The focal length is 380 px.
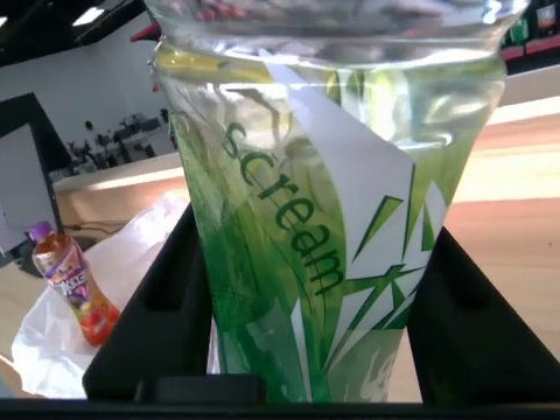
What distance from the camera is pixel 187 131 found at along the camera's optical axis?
0.07m

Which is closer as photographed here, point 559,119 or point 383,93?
point 383,93

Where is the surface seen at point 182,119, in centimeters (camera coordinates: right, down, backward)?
(-1.8, -1.7, -7.3)

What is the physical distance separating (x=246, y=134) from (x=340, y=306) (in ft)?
0.13

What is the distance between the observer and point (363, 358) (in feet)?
0.29

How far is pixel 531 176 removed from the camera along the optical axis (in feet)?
1.75

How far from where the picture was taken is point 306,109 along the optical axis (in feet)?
0.21

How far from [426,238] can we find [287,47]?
0.05 meters

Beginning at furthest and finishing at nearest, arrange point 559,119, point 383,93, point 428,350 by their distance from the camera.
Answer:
point 559,119, point 428,350, point 383,93

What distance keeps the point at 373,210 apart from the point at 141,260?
2.221 ft

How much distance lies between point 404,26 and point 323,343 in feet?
0.21

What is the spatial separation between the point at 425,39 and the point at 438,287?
0.170 ft

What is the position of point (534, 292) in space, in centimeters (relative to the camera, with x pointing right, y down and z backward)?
(27.1, 8.8, -40.7)

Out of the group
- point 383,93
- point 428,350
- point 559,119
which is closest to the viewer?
point 383,93

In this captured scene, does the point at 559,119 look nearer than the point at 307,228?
No

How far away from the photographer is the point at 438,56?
0.213 feet

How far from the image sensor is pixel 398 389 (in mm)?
365

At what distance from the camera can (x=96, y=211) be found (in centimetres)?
134.4

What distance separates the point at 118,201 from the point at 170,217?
70.5cm

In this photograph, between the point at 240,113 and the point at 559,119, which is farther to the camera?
the point at 559,119

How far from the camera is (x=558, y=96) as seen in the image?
39.6 centimetres

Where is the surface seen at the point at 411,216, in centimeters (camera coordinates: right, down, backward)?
(2.6, 0.1, -7.5)

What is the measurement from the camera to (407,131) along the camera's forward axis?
6.6 centimetres
